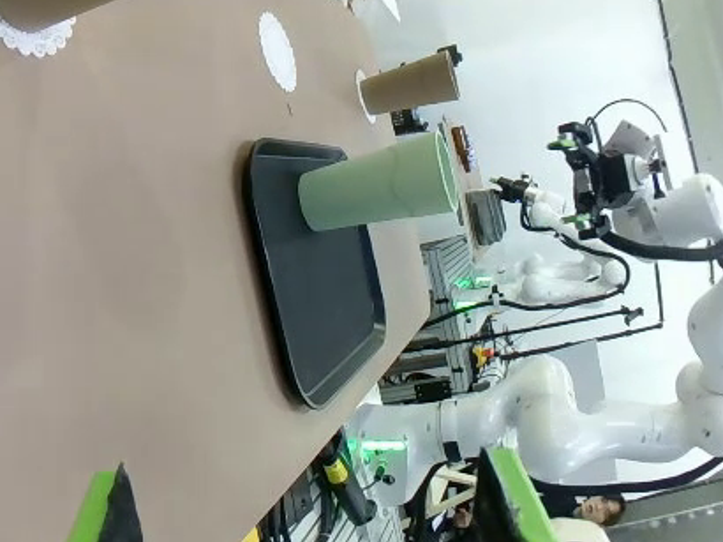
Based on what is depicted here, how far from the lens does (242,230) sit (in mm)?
544

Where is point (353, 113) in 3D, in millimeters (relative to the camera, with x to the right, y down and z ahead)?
(-11, -252, 1010)

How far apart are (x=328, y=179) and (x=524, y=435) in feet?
1.91

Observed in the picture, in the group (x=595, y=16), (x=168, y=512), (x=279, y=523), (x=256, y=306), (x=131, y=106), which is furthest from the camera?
(x=595, y=16)

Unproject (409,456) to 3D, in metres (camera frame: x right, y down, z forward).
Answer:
(0.086, 0.317, 1.067)

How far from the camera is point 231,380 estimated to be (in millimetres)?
477

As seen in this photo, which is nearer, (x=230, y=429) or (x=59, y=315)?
(x=59, y=315)

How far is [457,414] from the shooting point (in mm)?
1063

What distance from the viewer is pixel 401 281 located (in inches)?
43.09

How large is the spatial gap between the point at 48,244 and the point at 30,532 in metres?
0.15

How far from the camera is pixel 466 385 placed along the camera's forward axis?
241.5 cm

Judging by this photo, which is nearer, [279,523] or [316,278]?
[316,278]

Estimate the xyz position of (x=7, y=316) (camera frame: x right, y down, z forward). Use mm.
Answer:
(-169, 23, 274)

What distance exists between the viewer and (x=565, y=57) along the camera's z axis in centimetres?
288.0

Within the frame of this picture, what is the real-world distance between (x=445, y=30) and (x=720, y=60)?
193.2cm

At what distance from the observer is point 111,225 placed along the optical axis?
0.37 meters

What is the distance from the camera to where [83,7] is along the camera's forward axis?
0.986ft

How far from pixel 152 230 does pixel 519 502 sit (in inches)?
13.51

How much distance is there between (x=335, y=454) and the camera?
0.93m

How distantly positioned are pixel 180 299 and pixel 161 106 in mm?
144

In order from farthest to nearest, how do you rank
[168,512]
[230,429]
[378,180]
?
[378,180]
[230,429]
[168,512]

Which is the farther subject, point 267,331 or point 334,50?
point 334,50

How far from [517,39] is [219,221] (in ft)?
9.10
